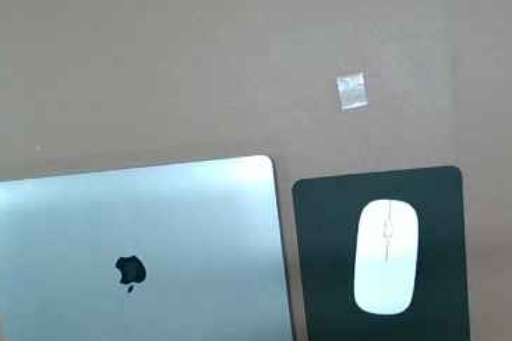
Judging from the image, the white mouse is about 11 centimeters long.
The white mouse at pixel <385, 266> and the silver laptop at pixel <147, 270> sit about 24 centimeters from each other.
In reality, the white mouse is 6 centimeters wide.
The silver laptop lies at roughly 54 centimeters from the camera.
